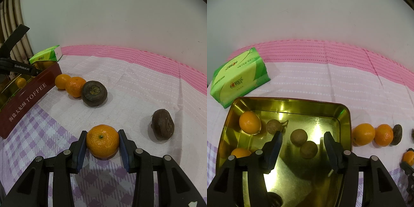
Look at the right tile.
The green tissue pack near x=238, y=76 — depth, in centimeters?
14.3 cm
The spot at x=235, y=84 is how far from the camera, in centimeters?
14.7 cm
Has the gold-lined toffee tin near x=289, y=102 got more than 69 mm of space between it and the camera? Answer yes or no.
yes
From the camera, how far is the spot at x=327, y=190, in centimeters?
10.4 cm
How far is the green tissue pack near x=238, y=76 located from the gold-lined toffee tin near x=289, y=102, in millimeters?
117 mm
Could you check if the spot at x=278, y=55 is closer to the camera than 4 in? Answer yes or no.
no
